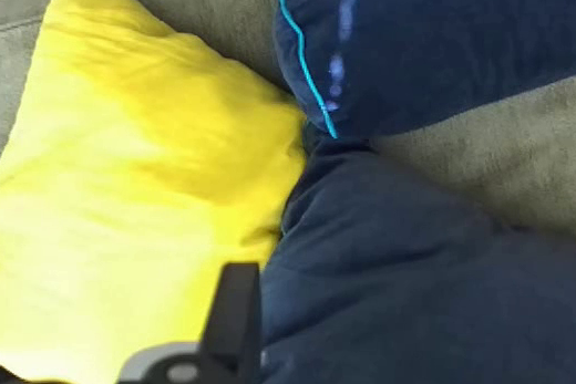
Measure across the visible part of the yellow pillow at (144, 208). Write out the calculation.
Actual span ≈ 28.4 cm
Edges: (1, 156), (267, 254)
Span in pixels = √((267 − 1)² + (254 − 156)²) = 283 px
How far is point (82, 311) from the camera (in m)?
0.76
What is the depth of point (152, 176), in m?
0.73
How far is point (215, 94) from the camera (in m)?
0.76
